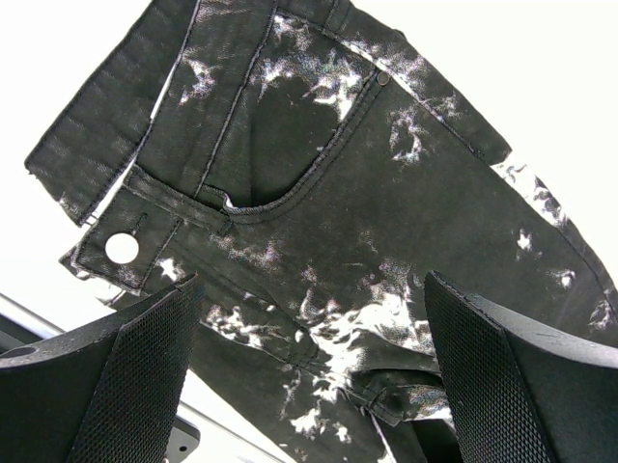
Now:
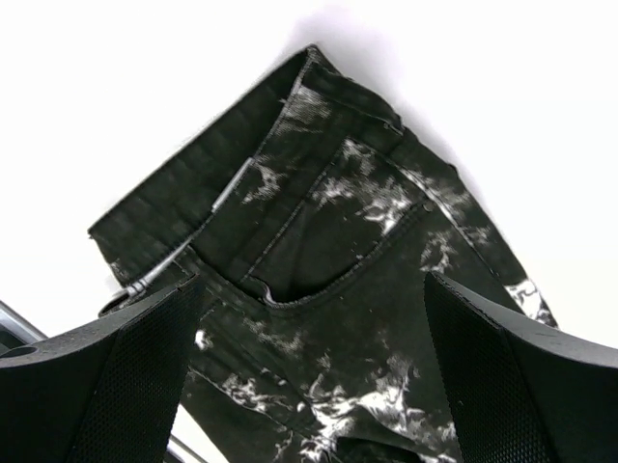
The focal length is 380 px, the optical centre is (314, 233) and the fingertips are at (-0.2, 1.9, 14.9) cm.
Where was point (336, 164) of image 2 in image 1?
[268, 43]
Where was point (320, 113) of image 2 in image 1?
out of view
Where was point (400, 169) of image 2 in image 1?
[340, 40]
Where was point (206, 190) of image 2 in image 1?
[139, 100]
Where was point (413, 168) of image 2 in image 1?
[354, 37]
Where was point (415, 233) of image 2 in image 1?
[376, 114]
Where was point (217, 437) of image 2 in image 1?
[216, 382]
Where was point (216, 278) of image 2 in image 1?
[169, 192]
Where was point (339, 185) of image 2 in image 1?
[277, 66]
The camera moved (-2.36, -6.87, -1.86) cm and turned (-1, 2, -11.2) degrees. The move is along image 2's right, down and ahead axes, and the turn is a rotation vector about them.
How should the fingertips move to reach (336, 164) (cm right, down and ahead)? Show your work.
In image 1: (268, 43)
Lens distortion: small
Corrected for the turn = (268, 43) rotated by (1, -2, 11.2) degrees = (293, 27)
Disparity in y = 27 − 164 = -137 px
Pixels from centre = 27 − 233 = -206 px
Depth = (focal length × move down − pixels from centre × move ahead) ÷ disparity = (380 × (-6.87) − (-206) × (-1.86)) ÷ (-137) = (-2610.6 − 383.16) ÷ (-137) = -2993.76 ÷ (-137) = 21.9 cm
Right of the camera = (x − centre x) × depth ÷ focal length = (336 − 314) × 21.9 ÷ 380 = 1.3 cm
Down from the camera = (y − centre y) × depth ÷ focal length = (164 − 233) × 21.9 ÷ 380 = -4.0 cm
From the fingertips = (right, down, depth) − fingertips = (1.3, -4.0, 21.9) − (-0.2, 1.9, 14.9) = (1.5, -5.9, 7.0) cm
Is that point where the fingertips would close? no
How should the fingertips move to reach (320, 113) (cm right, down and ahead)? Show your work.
In image 1: out of view, so can't triangulate
Depth by eye ≈ 20.6 cm
Right of the camera = (x − centre x) × depth ÷ focal length = (320 − 314) × 20.6 ÷ 380 = 0.3 cm
Down from the camera = (y − centre y) × depth ÷ focal length = (113 − 233) × 20.6 ÷ 380 = -6.5 cm
From the fingertips = (right, down, depth) − fingertips = (0.3, -6.5, 20.6) − (-0.2, 1.9, 14.9) = (0.5, -8.4, 5.7) cm
Is that point where the fingertips would close? no
